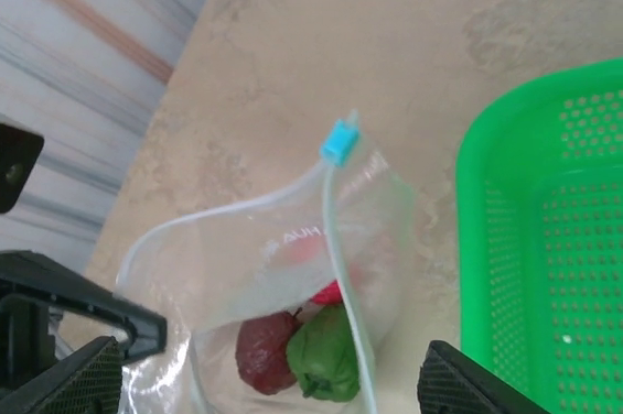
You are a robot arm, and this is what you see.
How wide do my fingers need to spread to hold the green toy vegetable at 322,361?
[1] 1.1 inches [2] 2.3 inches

2

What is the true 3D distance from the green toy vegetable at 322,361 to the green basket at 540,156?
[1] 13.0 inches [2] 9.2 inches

2

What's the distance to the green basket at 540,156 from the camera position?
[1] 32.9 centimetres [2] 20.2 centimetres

1

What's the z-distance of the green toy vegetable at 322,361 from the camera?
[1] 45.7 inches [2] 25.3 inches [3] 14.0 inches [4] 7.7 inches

3

